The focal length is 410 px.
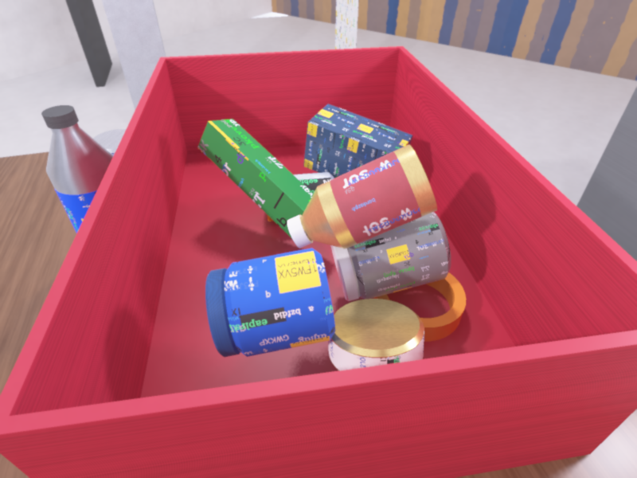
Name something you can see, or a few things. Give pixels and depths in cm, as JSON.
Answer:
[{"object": "can", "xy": [375, 334], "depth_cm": 34.3}, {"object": "jar", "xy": [269, 303], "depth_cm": 30.4}, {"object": "bottle", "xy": [365, 202], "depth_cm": 35.3}, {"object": "box", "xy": [255, 171], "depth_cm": 49.9}]

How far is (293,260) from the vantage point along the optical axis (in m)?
0.323

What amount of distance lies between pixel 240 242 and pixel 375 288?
226 mm

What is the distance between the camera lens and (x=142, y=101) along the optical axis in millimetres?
509

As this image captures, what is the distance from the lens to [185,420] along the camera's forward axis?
0.213 m

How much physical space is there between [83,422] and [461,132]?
0.474 m

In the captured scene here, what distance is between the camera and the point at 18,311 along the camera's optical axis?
1.546ft

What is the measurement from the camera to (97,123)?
237.5 cm

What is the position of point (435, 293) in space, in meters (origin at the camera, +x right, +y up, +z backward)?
(0.141, -0.065, -0.487)

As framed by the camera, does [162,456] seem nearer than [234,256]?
Yes

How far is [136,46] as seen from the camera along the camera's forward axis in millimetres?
1896

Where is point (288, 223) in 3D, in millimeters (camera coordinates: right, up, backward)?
(-29, 15, -390)

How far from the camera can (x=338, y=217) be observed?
0.359 meters

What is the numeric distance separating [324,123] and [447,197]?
0.197 m

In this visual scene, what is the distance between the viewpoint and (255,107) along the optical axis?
0.712 meters

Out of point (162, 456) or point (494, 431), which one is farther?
point (494, 431)

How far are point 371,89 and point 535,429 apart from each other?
59.2cm

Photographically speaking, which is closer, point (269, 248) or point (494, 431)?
point (494, 431)
